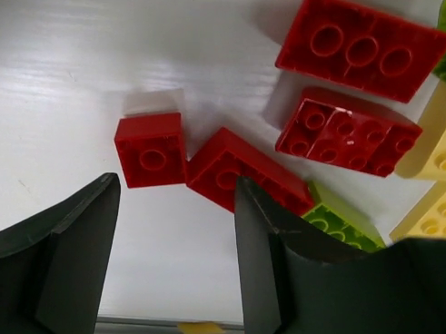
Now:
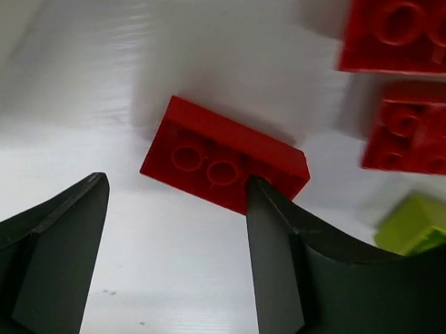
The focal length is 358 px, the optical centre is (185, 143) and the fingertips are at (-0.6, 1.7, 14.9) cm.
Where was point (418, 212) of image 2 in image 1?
[314, 192]
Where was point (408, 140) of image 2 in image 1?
[314, 133]
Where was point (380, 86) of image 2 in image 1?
[301, 87]
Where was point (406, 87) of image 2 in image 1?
[319, 91]
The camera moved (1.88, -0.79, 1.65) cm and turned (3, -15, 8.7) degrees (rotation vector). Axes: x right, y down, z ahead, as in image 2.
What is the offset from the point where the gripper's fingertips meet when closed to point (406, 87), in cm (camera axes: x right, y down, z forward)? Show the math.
Same point in image 1: (319, 91)
Lens distortion: small
Corrected for the turn = (319, 91) rotated by (-3, 15, -8.7) degrees = (428, 74)
Shift in x = 428 - 406 = 22 px
Pixels from centre = 428 - 185 = 243 px
Depth = (focal length * move right - pixels from centre * move ahead) / shift = (358 * 1.88 - 243 * 1.65) / 22 = (673.04 - 400.95) / 22 = 272.09 / 22 = 12.4 cm
Right of the camera: about 7.8 cm
Down from the camera: about -1.9 cm
From the fingertips = (right, down, depth) - fingertips = (7.8, -1.9, 12.4) - (-0.6, 1.7, 14.9) = (8.4, -3.6, -2.5) cm
Between the fingers? no
